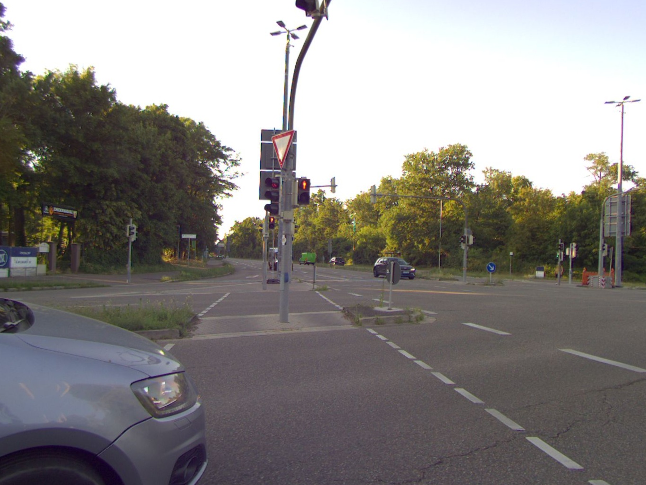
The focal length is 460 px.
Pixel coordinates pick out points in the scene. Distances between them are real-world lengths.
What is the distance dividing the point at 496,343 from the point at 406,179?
69.0m

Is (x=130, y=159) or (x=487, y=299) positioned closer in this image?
(x=487, y=299)

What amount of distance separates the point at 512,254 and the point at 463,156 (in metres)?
21.1

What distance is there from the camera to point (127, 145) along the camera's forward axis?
34.7 meters

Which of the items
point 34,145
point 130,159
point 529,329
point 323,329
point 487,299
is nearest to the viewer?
point 323,329

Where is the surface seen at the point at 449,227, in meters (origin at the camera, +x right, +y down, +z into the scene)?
(18.19, -2.10, 69.43)

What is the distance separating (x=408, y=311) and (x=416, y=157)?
67.1 m

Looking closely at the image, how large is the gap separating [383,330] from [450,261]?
59.1 m

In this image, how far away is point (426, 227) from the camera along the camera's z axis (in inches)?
2880

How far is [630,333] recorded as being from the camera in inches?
382

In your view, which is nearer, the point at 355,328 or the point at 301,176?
the point at 355,328

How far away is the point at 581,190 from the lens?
69086 millimetres

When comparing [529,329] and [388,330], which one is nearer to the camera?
[388,330]

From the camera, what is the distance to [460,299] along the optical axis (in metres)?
15.9

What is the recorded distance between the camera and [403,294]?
1766cm

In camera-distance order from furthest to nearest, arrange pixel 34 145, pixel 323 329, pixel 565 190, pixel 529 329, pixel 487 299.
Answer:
pixel 565 190
pixel 34 145
pixel 487 299
pixel 529 329
pixel 323 329

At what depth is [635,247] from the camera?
65.4m

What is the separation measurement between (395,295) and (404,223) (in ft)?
190

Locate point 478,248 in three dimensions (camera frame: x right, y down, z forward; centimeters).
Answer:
(2120, 81, 6595)

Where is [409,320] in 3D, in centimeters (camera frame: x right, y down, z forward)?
(191, 168, 1056)

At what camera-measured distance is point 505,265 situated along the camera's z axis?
59.7 m

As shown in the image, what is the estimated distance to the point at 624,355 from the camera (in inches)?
295

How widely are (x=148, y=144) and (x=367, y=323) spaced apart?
32.9 meters
